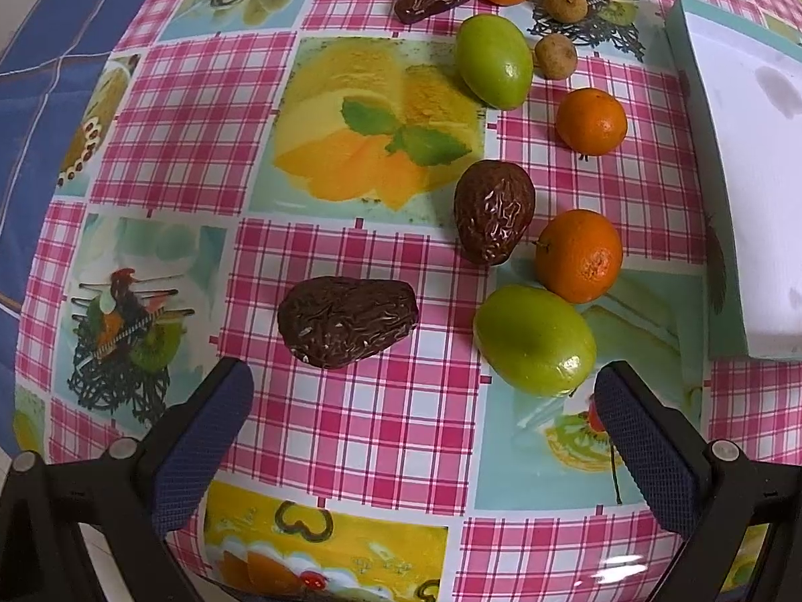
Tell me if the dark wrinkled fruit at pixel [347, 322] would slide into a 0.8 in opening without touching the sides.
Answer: Nope.
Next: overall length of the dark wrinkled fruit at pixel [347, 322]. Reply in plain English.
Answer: 2.2 in.
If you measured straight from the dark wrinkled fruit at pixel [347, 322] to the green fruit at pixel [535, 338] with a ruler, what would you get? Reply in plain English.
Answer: Just about 2.7 in.
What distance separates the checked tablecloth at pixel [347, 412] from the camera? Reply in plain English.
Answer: 6.5 in from the camera.
